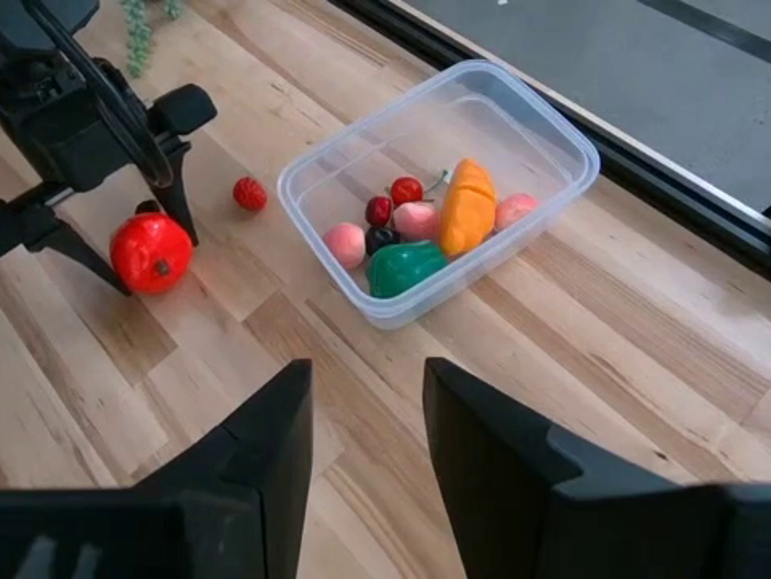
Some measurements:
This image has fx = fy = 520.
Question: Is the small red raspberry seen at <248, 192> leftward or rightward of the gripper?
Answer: left

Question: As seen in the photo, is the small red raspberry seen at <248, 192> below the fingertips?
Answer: no

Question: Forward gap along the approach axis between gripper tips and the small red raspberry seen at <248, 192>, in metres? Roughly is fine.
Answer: 0.32 metres

